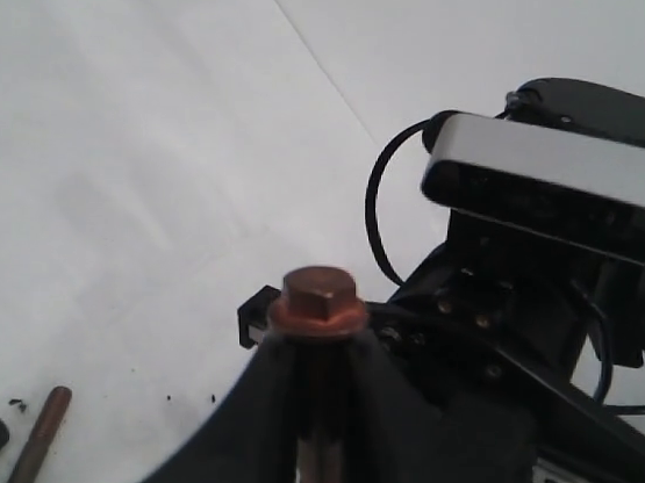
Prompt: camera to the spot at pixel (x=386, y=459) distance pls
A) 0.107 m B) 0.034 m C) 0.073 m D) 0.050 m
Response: C

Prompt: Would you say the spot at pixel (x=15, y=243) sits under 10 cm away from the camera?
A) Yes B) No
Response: B

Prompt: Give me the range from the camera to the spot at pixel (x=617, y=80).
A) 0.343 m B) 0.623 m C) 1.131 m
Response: B

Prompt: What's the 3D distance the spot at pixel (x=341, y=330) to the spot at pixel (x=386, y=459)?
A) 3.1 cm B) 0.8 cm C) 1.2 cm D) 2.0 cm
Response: A

